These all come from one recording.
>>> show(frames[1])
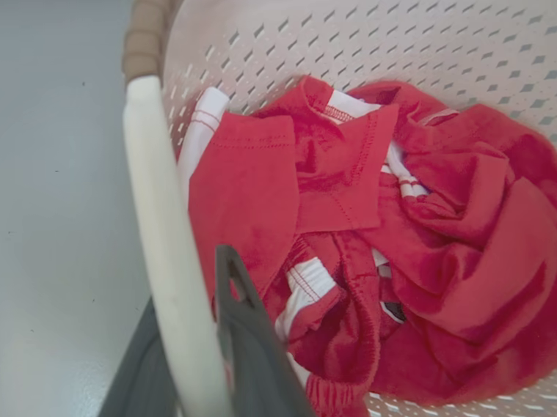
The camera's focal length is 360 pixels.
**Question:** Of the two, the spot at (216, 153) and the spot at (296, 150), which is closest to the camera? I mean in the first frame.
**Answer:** the spot at (216, 153)

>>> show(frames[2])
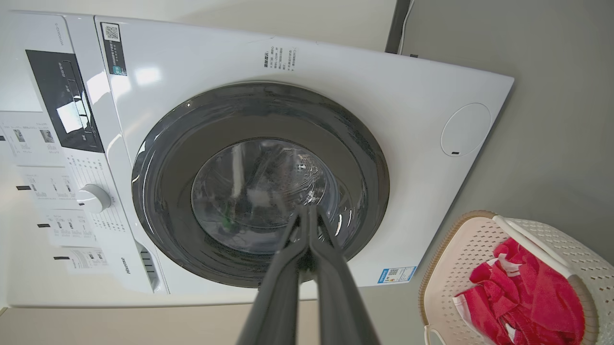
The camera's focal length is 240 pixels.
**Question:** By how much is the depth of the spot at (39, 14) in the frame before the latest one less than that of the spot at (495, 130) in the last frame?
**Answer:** 11.6 in

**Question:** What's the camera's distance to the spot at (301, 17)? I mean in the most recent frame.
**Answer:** 28.6 in

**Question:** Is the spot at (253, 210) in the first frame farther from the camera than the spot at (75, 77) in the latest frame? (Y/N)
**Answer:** N

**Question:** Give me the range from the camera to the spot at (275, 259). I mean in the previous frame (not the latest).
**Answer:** 8.3 in

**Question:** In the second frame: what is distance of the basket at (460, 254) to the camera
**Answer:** 19.2 in

